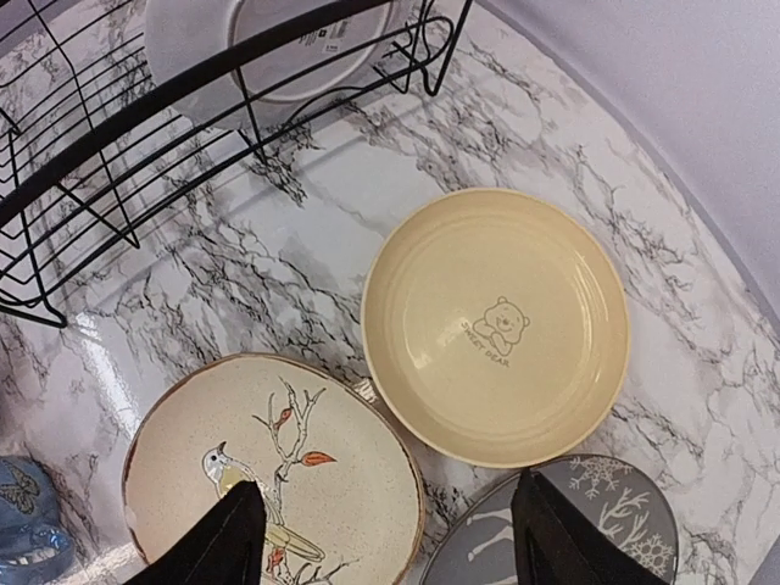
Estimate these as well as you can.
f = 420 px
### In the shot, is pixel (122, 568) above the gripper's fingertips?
No.

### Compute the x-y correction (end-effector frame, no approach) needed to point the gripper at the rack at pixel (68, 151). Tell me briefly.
Roughly 15.4 cm to the left and 7.7 cm up.

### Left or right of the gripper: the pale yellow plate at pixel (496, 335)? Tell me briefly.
Right, as far as I can tell.

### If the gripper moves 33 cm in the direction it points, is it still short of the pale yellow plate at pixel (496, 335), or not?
No

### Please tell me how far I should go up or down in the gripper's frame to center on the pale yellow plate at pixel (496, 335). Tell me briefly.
Shift 7.3 cm down.

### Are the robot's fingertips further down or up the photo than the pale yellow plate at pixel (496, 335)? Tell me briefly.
In the photo, the robot's fingertips appear further down.

